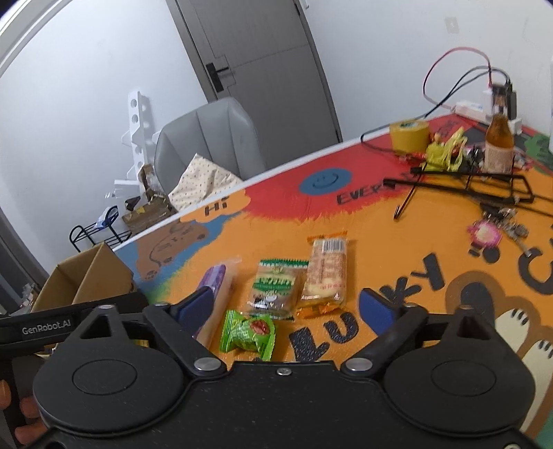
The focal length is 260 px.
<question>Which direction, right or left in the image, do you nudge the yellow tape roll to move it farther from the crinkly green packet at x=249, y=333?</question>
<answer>Right.</answer>
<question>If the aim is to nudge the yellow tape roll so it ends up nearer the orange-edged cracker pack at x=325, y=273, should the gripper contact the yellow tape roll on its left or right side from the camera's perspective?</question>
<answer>Right.</answer>
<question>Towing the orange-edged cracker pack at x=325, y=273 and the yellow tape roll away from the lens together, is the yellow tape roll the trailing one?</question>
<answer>No.</answer>
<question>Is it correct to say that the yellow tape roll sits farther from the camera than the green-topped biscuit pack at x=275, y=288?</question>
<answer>Yes.</answer>
